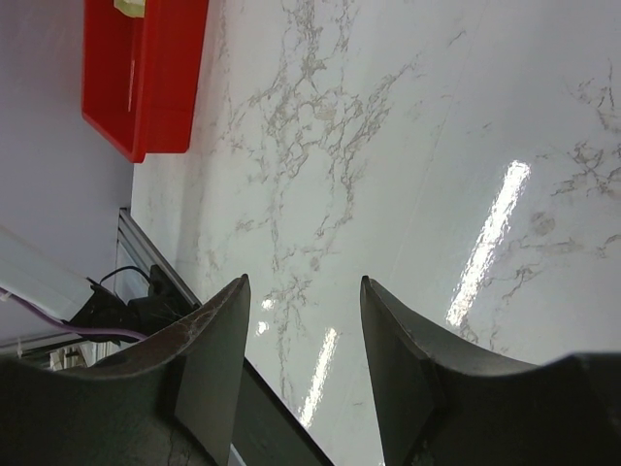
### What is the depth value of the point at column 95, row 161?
Looks like 28.6in.

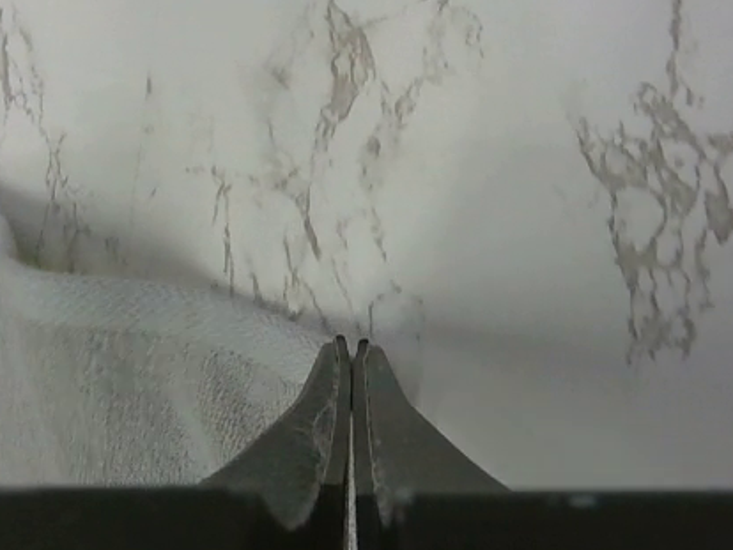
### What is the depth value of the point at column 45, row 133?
Looks like 9.2in.

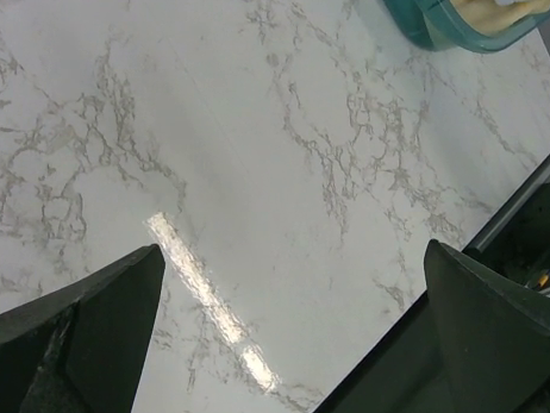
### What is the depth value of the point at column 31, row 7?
Looks like 13.1in.

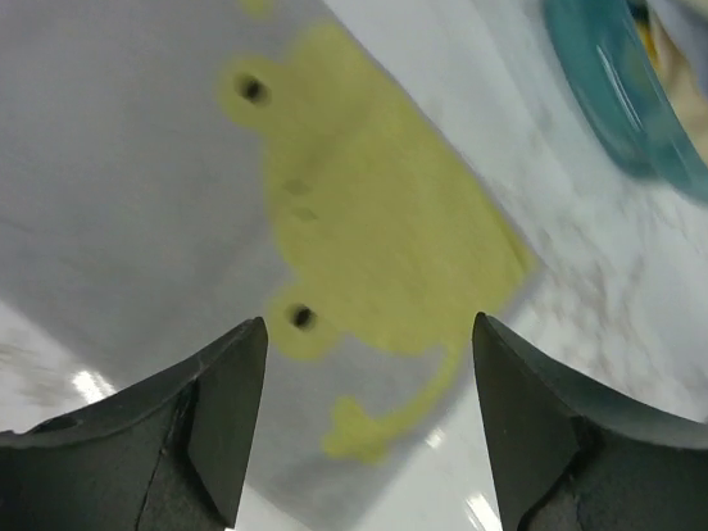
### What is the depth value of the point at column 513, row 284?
Looks like 14.2in.

